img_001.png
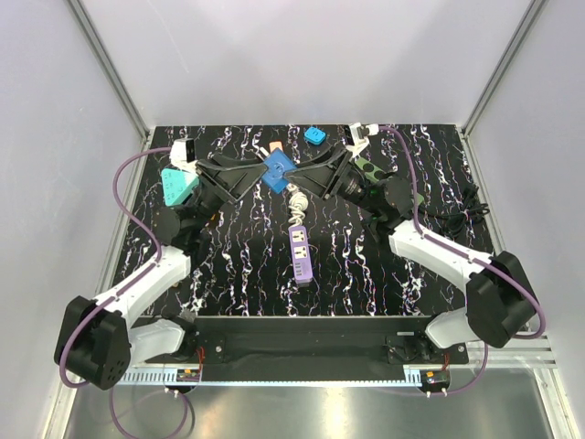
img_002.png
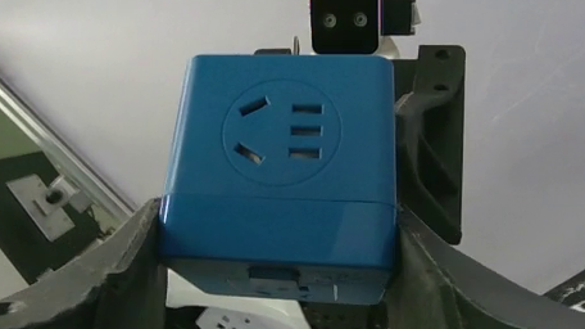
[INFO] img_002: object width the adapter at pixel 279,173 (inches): 2.3
